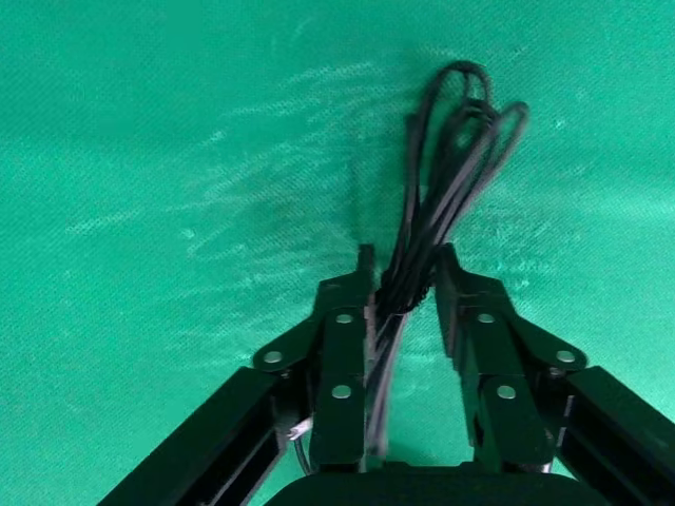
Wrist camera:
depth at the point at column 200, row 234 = 159 mm
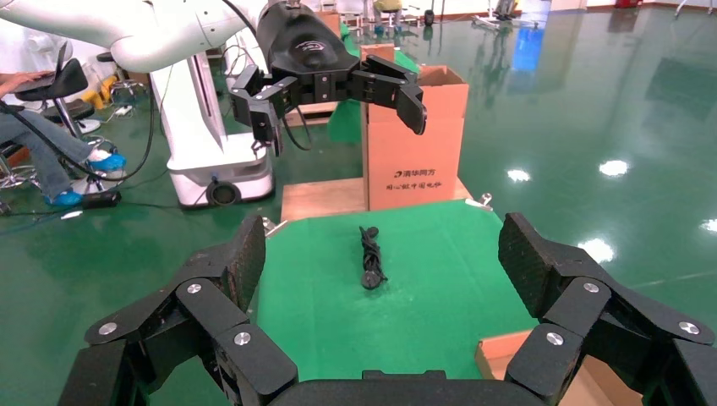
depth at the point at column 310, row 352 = 637 mm
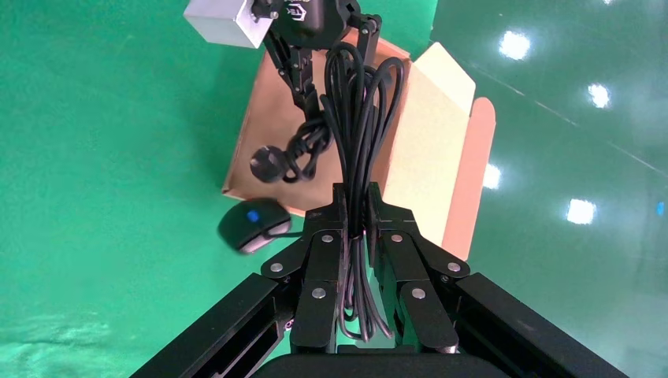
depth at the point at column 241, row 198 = 376 mm
